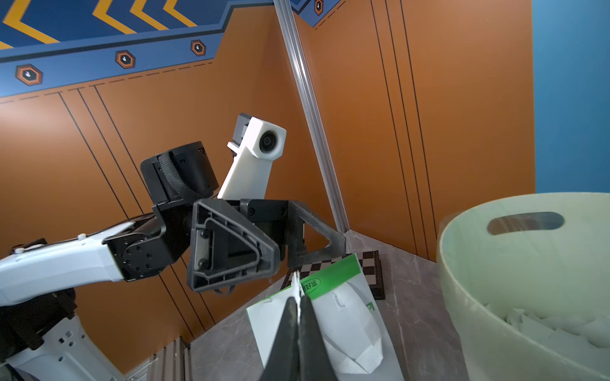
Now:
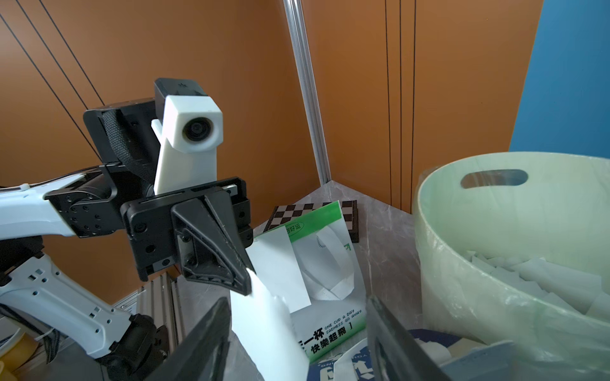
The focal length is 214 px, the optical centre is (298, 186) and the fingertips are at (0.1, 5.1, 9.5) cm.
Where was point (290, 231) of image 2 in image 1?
[307, 289]
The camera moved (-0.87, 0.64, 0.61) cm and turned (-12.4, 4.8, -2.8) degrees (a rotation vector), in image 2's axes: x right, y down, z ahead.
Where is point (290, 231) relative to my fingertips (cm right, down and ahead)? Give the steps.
Match in image 1: (307, 289)
Lens distortion: small
With the camera's turn undone = (307, 289) rotated by (12.4, -4.8, 2.8) degrees = (285, 237)
Disparity in y = 237 - 231 = 6 px, too small to triangulate
Depth by eye ~ 36.1 cm
Right of the camera ~ -1.3 cm
Down from the camera ~ 7.2 cm
From the fingertips = (right, down, depth) - fingertips = (-1.3, 7.2, 36.1) - (0.1, 5.1, 9.5) = (-1.4, 2.1, 26.6) cm
Would closing now pinch that exact spot? no
